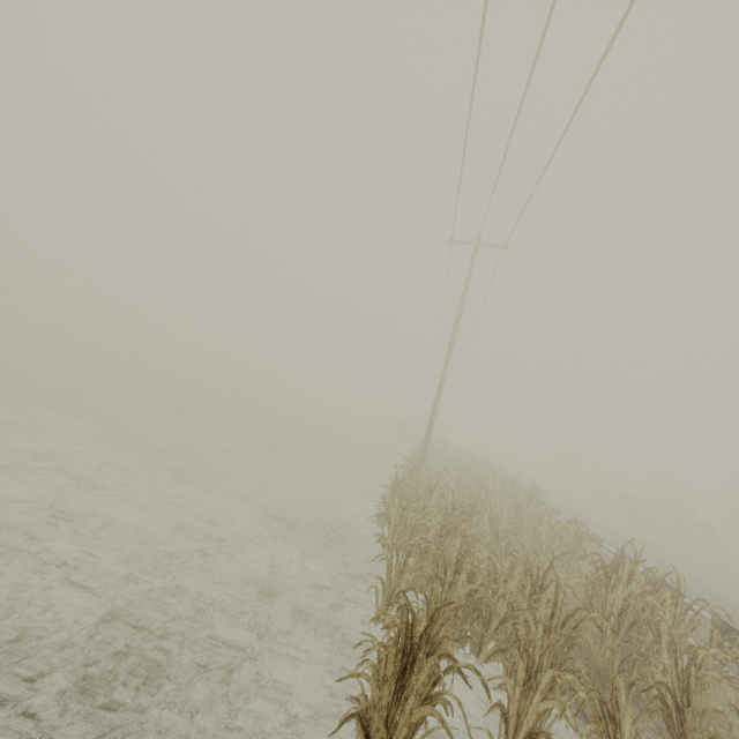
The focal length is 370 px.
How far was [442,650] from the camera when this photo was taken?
3303 mm

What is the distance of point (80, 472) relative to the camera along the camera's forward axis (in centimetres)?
753

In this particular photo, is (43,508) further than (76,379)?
No

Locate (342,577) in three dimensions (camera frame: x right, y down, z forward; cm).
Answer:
(-50, 386, 684)

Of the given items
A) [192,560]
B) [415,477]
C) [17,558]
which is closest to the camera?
[17,558]

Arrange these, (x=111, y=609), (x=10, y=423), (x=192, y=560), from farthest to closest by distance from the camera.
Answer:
(x=10, y=423)
(x=192, y=560)
(x=111, y=609)

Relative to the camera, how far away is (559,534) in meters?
9.62

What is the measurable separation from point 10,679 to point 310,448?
15249mm

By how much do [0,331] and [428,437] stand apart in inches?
1001

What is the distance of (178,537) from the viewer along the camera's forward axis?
6352mm

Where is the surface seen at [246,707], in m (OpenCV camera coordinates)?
(-1.22, 3.36, 3.68)

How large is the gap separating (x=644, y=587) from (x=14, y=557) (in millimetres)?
8885

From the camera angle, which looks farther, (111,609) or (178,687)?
(111,609)

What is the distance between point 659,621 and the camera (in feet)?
19.6

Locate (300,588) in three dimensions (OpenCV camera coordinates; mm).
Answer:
(-1127, 3588, 6059)

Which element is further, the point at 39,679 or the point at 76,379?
the point at 76,379

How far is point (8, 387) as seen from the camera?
11.7m

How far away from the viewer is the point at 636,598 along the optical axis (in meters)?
5.87

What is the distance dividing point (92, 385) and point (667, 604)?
20.1m

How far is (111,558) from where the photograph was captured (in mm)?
5234

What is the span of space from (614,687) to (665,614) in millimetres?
3375

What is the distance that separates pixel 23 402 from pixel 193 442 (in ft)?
15.5

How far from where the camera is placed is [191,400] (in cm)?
2119
